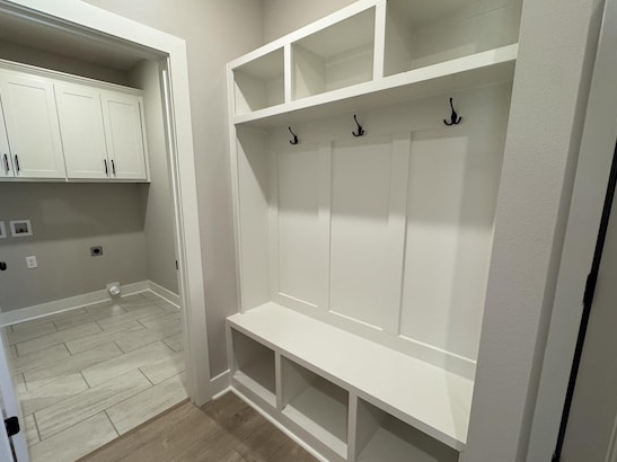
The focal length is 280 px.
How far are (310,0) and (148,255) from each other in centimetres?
341

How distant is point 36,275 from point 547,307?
415 centimetres

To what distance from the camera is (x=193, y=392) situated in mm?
1747

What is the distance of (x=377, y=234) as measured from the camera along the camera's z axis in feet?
4.75

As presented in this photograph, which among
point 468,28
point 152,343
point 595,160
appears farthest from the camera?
point 152,343

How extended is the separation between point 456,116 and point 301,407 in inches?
67.0

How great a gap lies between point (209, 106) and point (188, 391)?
182 cm

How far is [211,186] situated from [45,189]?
2.49 m

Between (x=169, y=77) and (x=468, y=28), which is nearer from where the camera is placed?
(x=468, y=28)

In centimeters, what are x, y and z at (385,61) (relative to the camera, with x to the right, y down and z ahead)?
(30, -66, 110)

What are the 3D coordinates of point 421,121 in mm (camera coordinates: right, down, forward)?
(496, -480, 1239)

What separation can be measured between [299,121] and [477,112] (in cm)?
92

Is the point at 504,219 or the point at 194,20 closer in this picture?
the point at 504,219

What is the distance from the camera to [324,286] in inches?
67.0

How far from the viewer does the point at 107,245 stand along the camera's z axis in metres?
3.36

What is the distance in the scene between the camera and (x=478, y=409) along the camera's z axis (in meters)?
0.85

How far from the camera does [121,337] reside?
256cm

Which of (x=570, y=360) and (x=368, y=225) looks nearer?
(x=570, y=360)

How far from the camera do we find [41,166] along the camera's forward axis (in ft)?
8.58

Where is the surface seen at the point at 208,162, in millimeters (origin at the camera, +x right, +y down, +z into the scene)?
(-597, -400, 1654)

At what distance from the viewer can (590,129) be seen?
830 millimetres

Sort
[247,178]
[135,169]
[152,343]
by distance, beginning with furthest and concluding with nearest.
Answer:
[135,169], [152,343], [247,178]

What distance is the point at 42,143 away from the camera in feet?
8.58
